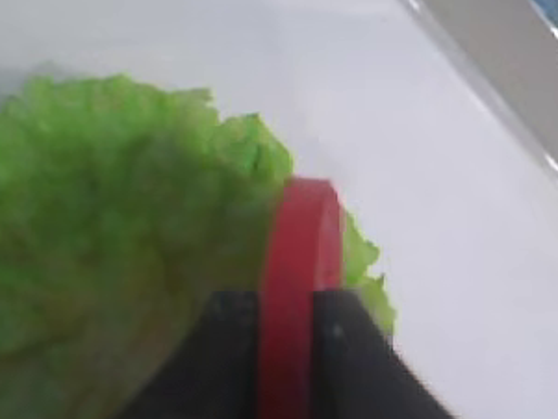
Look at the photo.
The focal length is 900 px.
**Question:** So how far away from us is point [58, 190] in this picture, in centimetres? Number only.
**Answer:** 17.4

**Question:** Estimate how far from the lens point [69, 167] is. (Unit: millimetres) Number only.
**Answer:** 174

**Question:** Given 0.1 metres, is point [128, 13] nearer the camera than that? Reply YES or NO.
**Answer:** NO.

